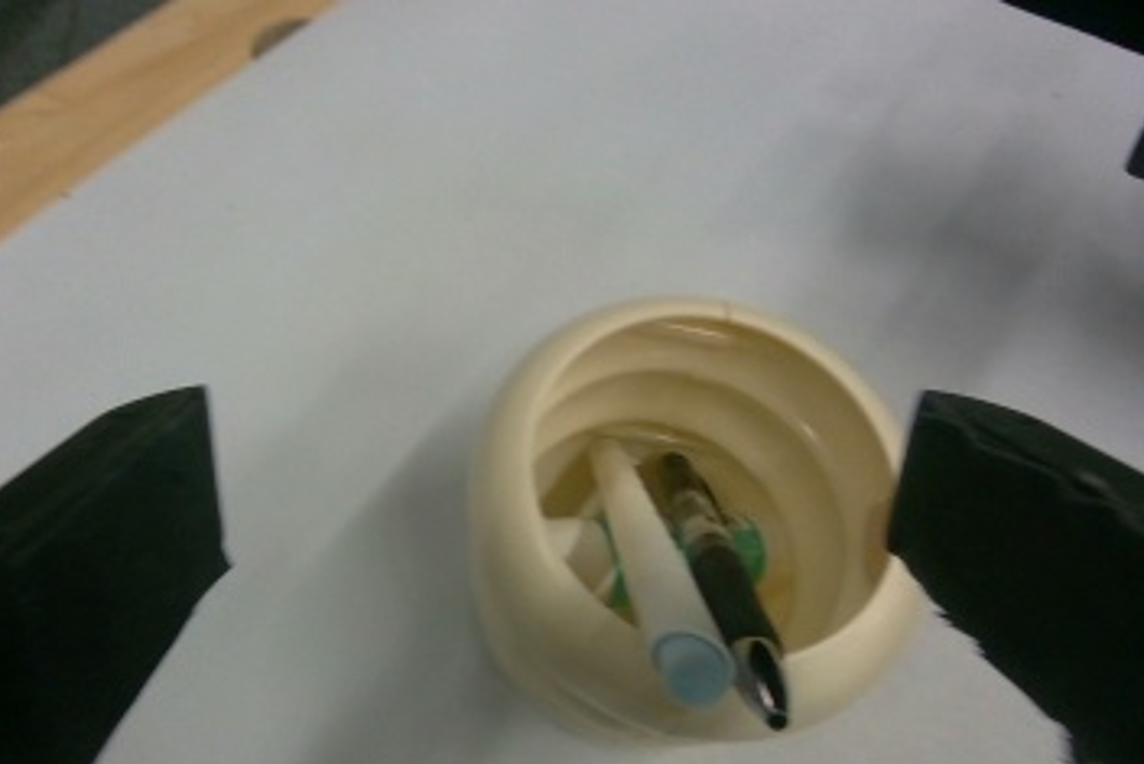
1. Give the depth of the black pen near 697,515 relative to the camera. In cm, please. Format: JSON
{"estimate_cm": 17}
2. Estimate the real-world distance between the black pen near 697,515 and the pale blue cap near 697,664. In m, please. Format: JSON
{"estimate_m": 0.07}
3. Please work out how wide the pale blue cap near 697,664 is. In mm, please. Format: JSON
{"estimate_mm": 12}
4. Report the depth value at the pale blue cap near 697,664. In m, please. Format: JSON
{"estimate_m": 0.11}
